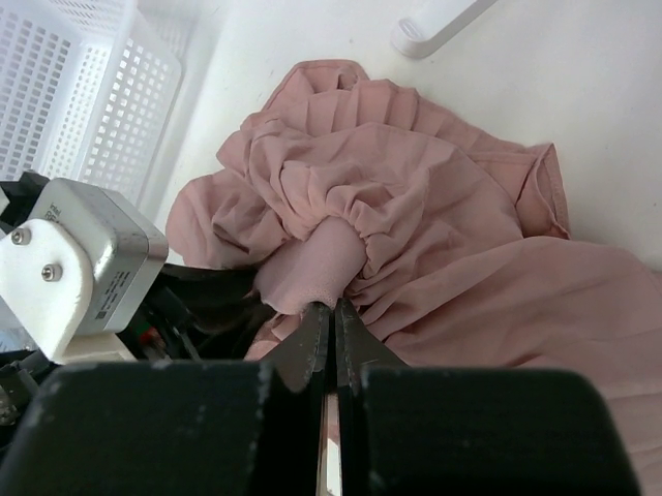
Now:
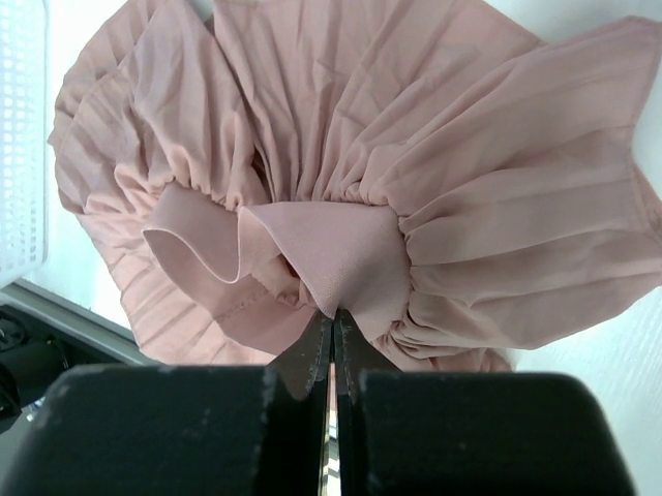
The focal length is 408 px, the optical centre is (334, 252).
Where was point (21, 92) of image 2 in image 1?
[141, 137]
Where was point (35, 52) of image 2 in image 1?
[163, 109]
